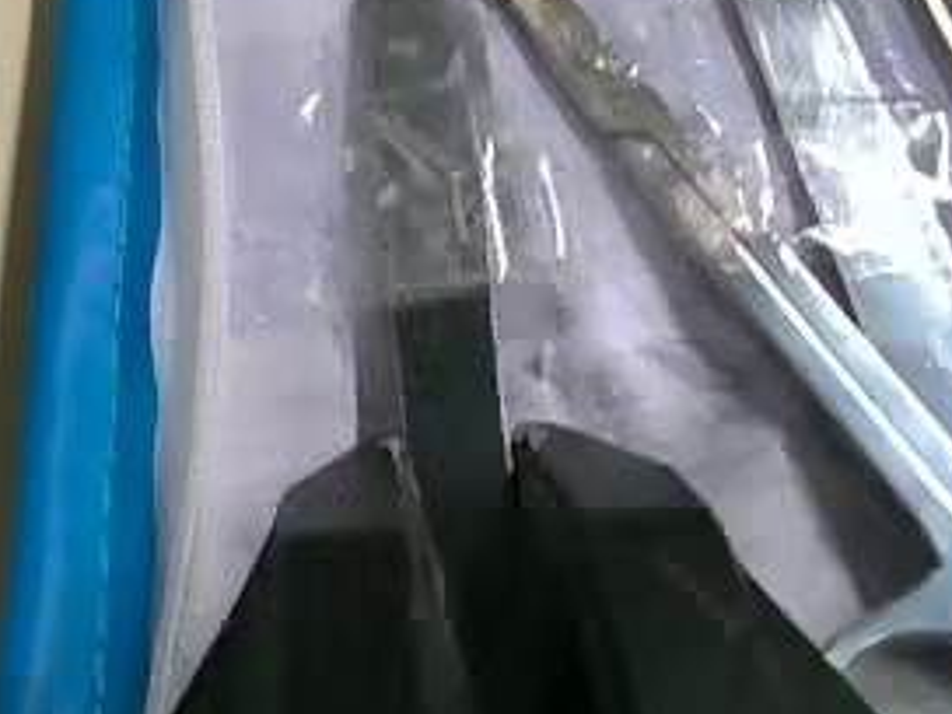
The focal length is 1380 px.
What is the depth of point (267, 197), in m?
0.124
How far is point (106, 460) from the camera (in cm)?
10.7
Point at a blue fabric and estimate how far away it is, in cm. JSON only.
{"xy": [78, 610], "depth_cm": 9.9}
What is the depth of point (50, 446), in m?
0.107
